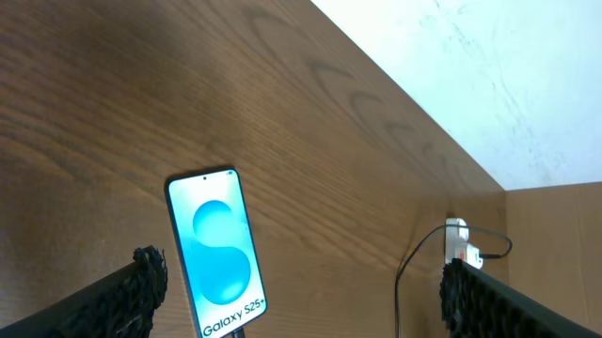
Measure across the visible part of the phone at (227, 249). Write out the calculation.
True span ≈ 7.3 cm
Opposite edges: (180, 260), (253, 244)
Apparent span = sqrt((253 - 180)^2 + (260 - 244)^2) = 75 px
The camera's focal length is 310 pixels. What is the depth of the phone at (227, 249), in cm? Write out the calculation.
Distance = focal length * true span / apparent span = 310 * 7.3 / 75 = 30.2 cm
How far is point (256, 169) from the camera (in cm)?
34.9
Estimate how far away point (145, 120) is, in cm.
27.6
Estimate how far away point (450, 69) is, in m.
0.544
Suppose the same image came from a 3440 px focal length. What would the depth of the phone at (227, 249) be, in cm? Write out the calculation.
Distance = focal length * true span / apparent span = 3440 * 7.3 / 75 = 334.8 cm
